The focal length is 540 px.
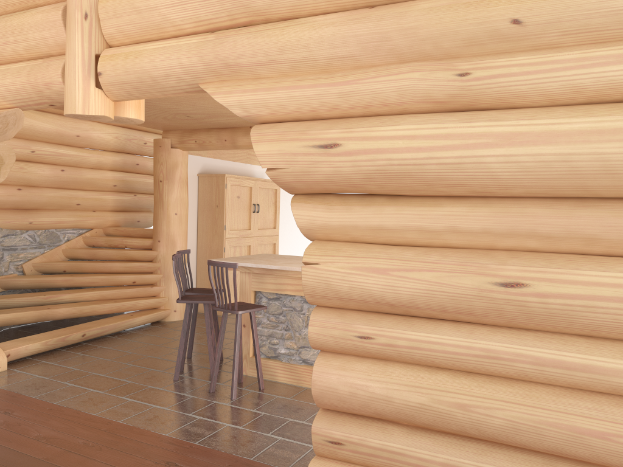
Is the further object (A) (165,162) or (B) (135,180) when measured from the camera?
(B) (135,180)

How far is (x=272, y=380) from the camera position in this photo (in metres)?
5.79

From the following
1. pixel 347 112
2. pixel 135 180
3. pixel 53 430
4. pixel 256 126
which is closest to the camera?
pixel 347 112

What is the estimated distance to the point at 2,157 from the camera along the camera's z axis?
19.1 ft

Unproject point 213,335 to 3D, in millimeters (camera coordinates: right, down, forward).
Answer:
(-1082, 1129, 5979)

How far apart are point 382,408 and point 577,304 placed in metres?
1.33

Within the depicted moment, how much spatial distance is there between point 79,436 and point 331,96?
10.7 feet

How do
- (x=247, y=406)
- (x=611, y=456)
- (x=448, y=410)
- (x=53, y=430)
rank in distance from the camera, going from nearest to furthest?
(x=611, y=456) → (x=448, y=410) → (x=53, y=430) → (x=247, y=406)

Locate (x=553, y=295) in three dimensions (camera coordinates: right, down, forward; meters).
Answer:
(1.31, 0.33, 2.92)

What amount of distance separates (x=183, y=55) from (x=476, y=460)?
3453 millimetres

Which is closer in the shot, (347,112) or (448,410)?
(448,410)

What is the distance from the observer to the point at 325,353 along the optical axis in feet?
12.2

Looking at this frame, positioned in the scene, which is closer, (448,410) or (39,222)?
(448,410)

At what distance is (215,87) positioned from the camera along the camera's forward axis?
13.3 ft

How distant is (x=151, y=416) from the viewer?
470 centimetres

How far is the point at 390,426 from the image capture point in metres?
3.50

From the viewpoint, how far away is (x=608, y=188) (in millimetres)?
2861

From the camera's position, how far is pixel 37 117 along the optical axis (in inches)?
310

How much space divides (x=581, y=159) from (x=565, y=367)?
112cm

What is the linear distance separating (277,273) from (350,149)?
2516mm

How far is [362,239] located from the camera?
3614 mm

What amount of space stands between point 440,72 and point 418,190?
28.6 inches

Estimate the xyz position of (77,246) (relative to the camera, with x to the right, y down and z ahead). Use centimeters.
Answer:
(-379, 21, 873)
